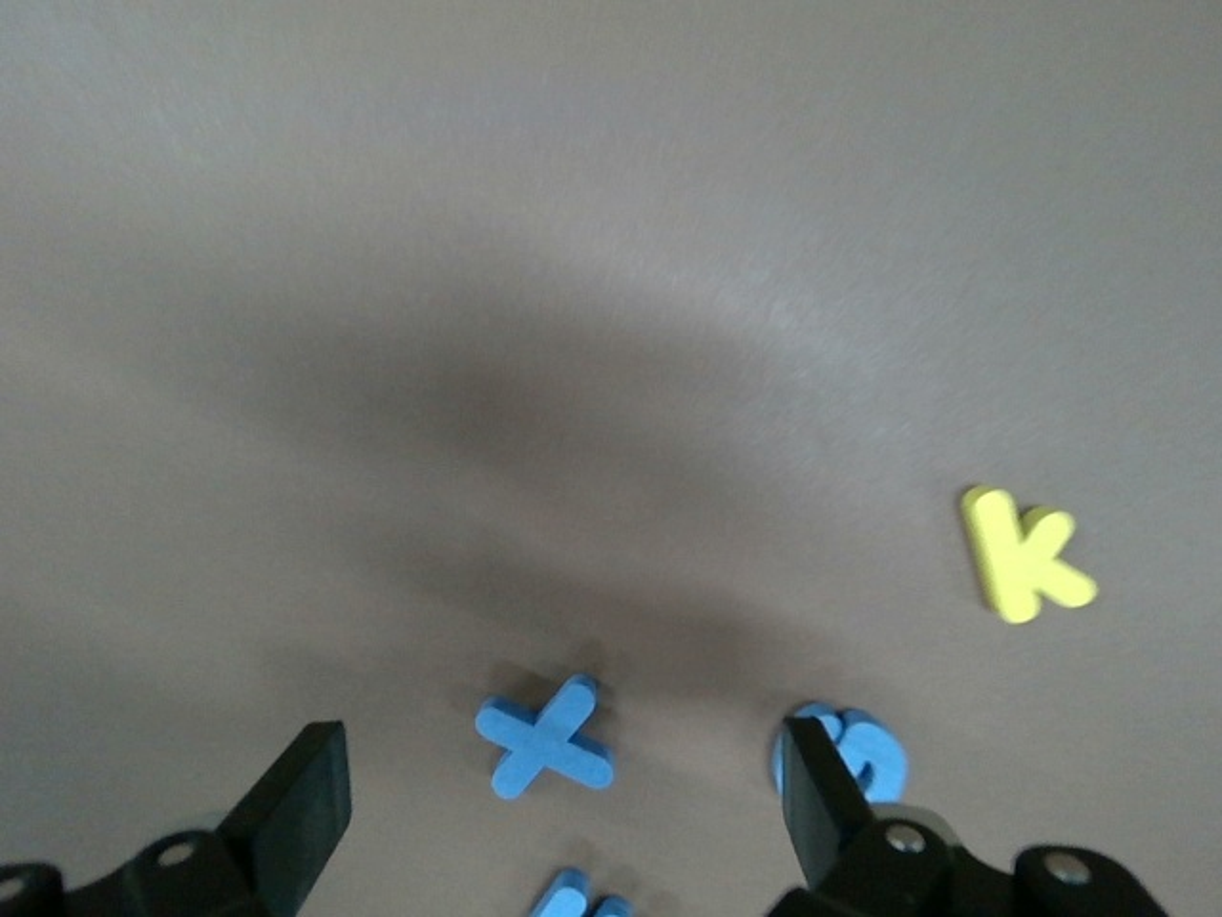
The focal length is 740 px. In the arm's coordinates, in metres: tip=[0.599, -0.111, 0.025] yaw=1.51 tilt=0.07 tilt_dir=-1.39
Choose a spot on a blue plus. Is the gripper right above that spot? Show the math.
Blue plus: pixel (541, 740)
Spot straight below the gripper: (576, 690)
Error right in the picture ≈ -0.009 m
Error up in the picture ≈ -0.014 m
Picture right, in the arm's axes = (cos(yaw), sin(yaw)) = (cos(1.51), sin(1.51)) = (0.061, 0.998)
Picture up, in the arm's axes = (-sin(yaw), cos(yaw)) = (-0.998, 0.061)
Move = error right × picture right + error up × picture up = -0.009 × (0.061, 0.998) + (-0.014) × (-0.998, 0.061) = (0.013, -0.010) m
Goal = tip + move = (0.599, -0.111) + (0.013, -0.010) = (0.612, -0.121) m
Length of the move = √(0.013² + (-0.010)²) = 0.016 m
Lined up (within 0.02 m)? 0.016 < 0.02, so yes
